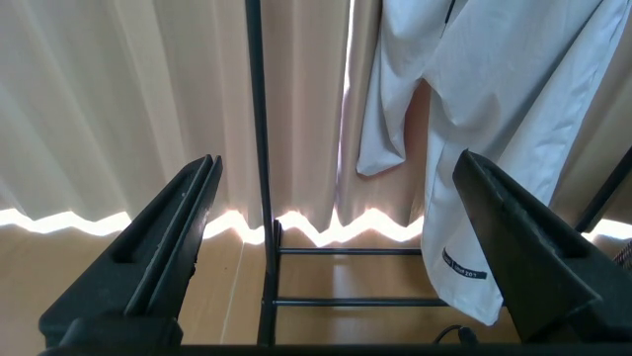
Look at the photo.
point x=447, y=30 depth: 17.2 inches
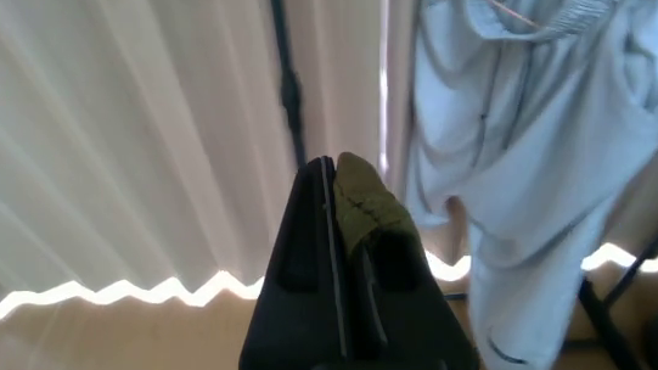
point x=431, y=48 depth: 27.4 inches
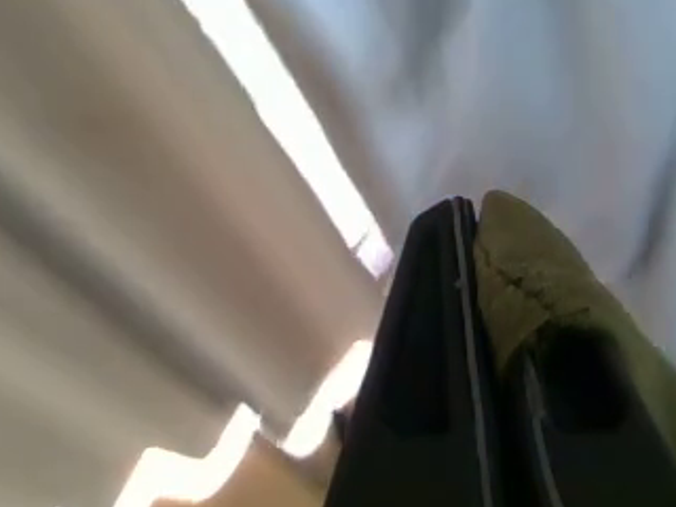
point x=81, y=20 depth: 23.3 inches
